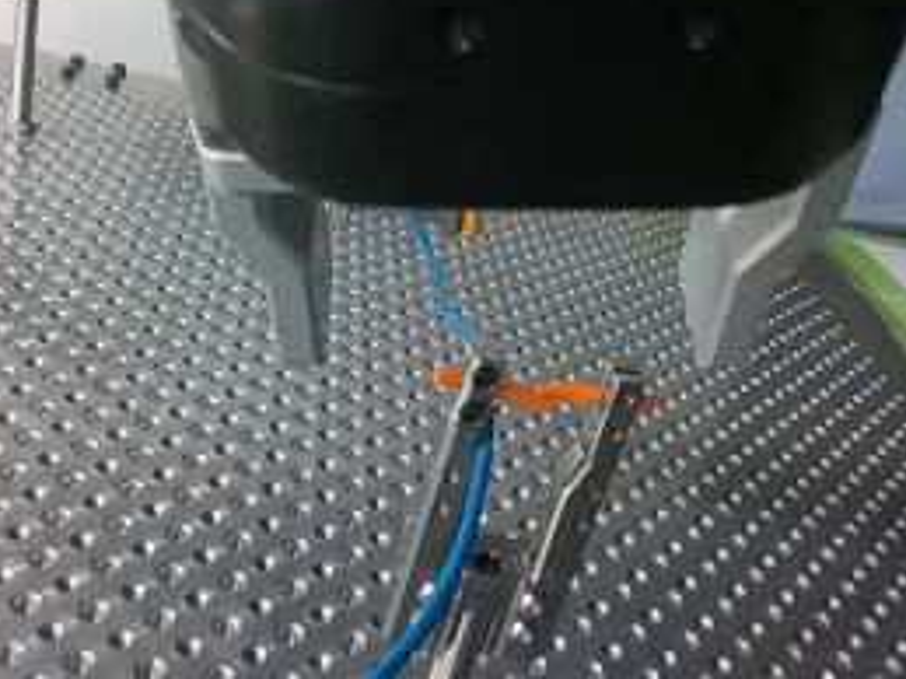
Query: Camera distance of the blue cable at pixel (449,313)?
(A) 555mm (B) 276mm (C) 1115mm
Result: (A) 555mm
